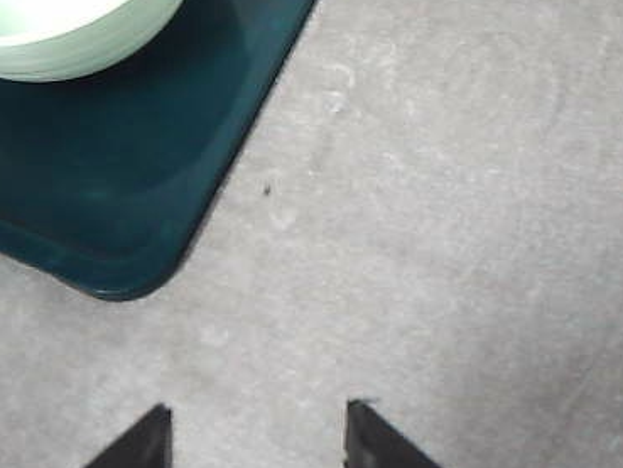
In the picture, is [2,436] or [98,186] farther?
[98,186]

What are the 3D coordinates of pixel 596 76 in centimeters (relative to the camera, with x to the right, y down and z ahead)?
(10.8, -5.9, 30.0)

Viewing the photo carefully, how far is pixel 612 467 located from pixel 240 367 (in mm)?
123

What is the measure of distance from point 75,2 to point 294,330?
17.3cm

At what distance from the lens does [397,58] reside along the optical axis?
1.016 ft

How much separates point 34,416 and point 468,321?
15.5cm

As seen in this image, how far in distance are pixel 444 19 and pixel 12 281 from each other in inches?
7.86

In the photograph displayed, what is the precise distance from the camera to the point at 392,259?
27.7 centimetres

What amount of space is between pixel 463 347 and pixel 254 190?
0.10 metres

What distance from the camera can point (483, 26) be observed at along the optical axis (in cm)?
31.3

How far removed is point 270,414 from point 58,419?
0.246 feet

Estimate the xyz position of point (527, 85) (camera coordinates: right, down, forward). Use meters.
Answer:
(0.082, -0.057, 0.301)

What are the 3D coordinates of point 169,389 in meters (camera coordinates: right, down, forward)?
(-0.050, 0.054, 0.263)

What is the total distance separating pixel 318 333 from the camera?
268 millimetres

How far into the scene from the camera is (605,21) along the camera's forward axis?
0.31 metres

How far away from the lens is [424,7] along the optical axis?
12.52 inches

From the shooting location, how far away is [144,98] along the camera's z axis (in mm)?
307

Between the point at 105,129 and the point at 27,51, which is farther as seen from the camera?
the point at 105,129

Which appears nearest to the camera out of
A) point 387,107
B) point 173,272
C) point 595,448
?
point 595,448

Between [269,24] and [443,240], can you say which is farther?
[269,24]

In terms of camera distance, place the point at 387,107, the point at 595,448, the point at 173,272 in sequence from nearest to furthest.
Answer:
the point at 595,448 → the point at 173,272 → the point at 387,107

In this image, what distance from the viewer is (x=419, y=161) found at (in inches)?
11.49

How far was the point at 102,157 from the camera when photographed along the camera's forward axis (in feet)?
0.97
